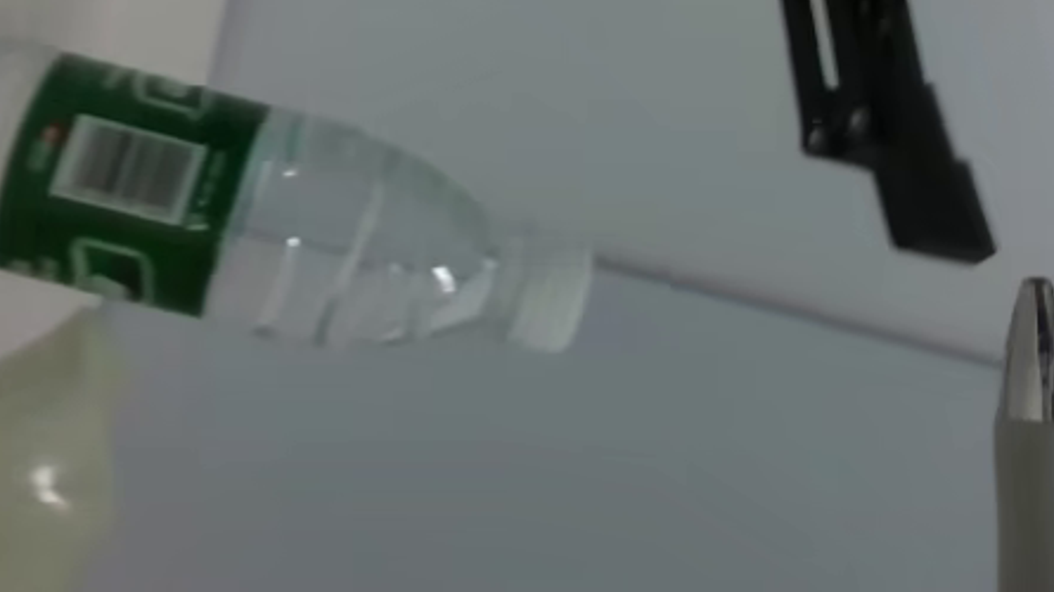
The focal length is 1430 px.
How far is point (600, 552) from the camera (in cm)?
69.0
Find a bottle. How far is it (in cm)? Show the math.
Position in the image: (114, 181)
Edge pixels: (220, 317), (270, 108)
Apparent size = √((270 − 220)² + (317 − 108)²) = 215 px
Physical size ≈ 5.6 cm
Distance from the camera = focal length × physical size / apparent size = 1430 × 5.6 / 215 = 37.2 cm
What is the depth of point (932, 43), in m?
0.855
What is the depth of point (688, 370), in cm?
82.8
